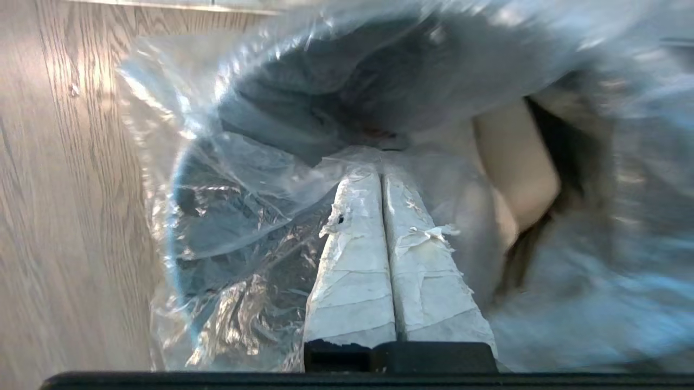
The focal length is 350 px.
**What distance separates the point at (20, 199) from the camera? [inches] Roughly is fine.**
26 in.

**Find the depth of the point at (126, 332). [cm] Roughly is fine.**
69 cm.

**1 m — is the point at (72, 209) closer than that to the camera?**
Yep.

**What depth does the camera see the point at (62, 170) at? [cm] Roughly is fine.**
60 cm.

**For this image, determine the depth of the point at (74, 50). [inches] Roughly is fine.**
20 in.

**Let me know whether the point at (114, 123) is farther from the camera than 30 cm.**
Yep.

